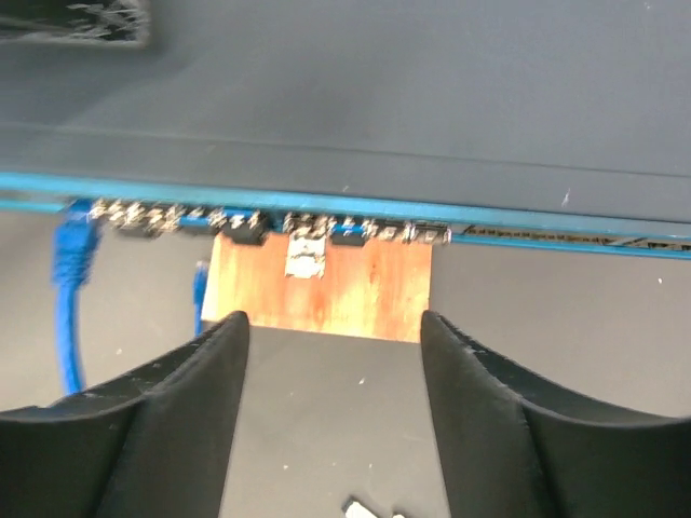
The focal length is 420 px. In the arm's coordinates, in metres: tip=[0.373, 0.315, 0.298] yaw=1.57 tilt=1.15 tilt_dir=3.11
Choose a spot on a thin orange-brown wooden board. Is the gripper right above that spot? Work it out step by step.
Thin orange-brown wooden board: at (370, 294)
Spot straight below the gripper: (317, 359)
Error right in the image ≈ 0.052 m
Error up in the image ≈ 0.064 m
Image right, in the arm's axes = (cos(yaw), sin(yaw)) = (cos(1.57), sin(1.57)) = (0.001, 1.000)
Image up, in the arm's axes = (-sin(yaw), cos(yaw)) = (-1.000, 0.001)
Move = error right × image right + error up × image up = 0.052 × (0.001, 1.000) + 0.064 × (-1.000, 0.001) = (-0.064, 0.052) m
New position = tip + move = (0.373, 0.315) + (-0.064, 0.052) = (0.309, 0.367) m
Length of the move = √((-0.064)² + 0.052²) = 0.082 m
Lined up (within 0.02 m)? 0.082 ≥ 0.02, so no
